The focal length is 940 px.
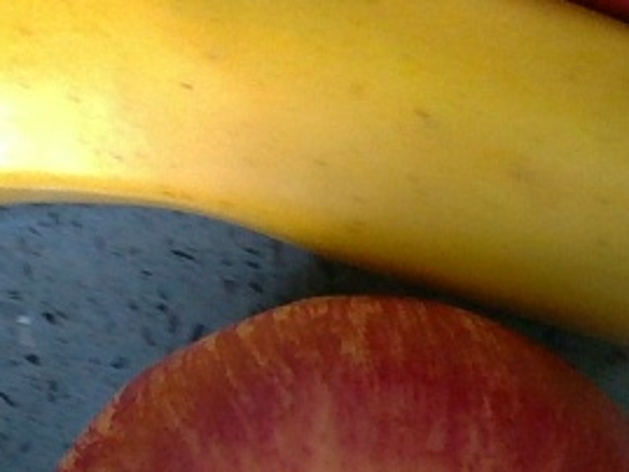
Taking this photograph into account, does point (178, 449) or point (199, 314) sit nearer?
point (178, 449)

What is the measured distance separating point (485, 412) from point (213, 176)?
42 millimetres

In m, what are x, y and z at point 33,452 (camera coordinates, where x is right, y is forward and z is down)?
(-0.042, 0.134, 0.032)

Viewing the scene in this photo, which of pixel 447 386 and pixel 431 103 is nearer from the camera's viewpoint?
pixel 447 386

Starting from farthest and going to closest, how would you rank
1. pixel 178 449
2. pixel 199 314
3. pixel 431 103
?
pixel 199 314, pixel 431 103, pixel 178 449

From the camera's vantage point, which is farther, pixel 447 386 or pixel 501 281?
pixel 501 281

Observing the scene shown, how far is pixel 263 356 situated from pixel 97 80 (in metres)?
0.039

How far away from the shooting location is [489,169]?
0.326 feet

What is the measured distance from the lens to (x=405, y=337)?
3.16 inches

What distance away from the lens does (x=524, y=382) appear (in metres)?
0.079

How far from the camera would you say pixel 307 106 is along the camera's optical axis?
9.9 cm

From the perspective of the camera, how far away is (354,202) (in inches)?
3.96

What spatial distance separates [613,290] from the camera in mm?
104

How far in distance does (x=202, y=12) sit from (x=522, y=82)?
3.4cm

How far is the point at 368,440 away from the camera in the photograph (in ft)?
0.230

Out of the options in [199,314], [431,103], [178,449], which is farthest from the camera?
[199,314]

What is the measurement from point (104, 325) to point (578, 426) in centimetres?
7.9

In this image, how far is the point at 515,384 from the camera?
7.8 centimetres

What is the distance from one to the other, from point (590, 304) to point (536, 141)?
20mm

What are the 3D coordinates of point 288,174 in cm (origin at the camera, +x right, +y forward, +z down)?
(-0.3, 10.0, -0.6)

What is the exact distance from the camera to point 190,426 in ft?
0.241

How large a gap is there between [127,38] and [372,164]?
29 millimetres

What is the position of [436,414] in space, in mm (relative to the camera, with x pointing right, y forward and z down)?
(9, 72, 14)
